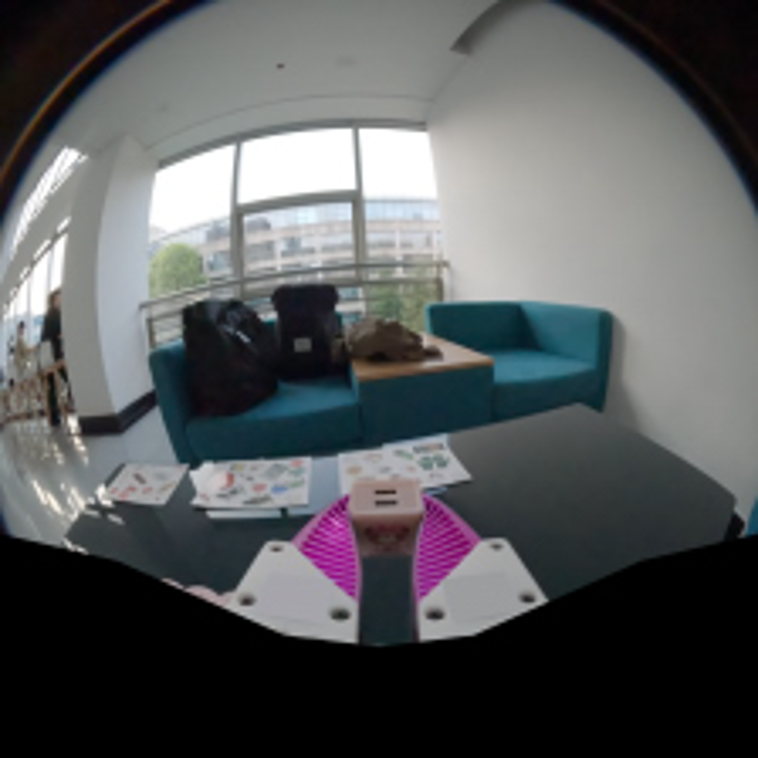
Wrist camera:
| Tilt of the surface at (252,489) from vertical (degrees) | 90 |
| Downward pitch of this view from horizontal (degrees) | 17 |
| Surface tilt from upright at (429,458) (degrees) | 88 |
